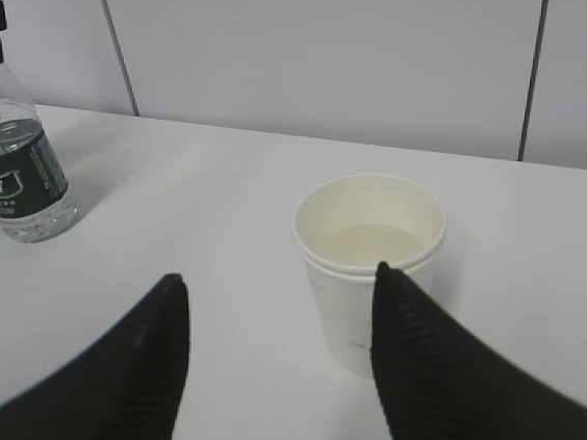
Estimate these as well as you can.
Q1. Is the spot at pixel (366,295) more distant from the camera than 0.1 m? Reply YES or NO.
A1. YES

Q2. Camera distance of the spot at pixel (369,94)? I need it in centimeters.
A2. 44.5 cm

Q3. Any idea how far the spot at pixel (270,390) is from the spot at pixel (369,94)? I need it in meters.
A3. 0.276 m

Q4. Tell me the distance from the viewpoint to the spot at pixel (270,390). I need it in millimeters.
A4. 272 mm

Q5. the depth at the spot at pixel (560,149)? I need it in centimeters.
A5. 40.5 cm

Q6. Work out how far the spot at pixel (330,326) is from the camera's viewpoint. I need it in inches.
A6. 10.2 in

